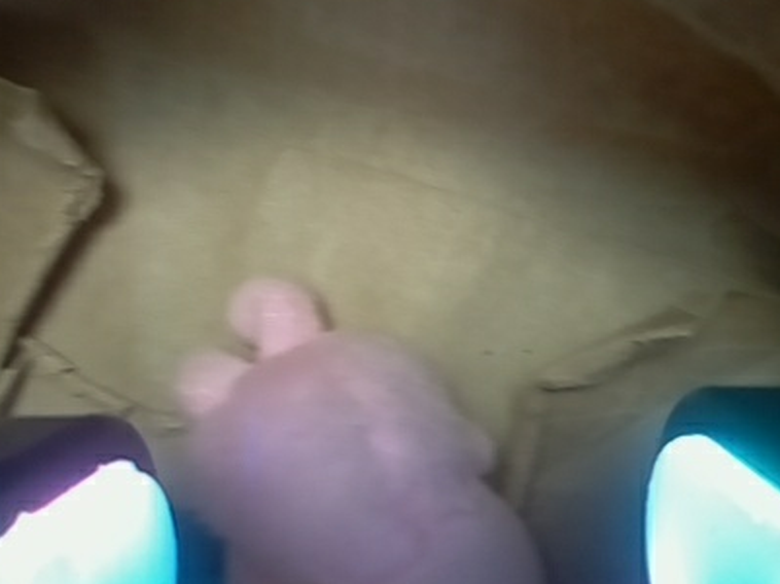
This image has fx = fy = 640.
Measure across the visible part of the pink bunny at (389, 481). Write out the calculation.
Real size ≈ 4.7 cm
Edge pixels: (218, 534), (493, 449)
Size in pixels = sqrt((493 - 218)^2 + (534 - 449)^2) = 288 px
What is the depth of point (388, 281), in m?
0.13
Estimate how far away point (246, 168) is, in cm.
13.6
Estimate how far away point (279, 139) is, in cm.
13.6
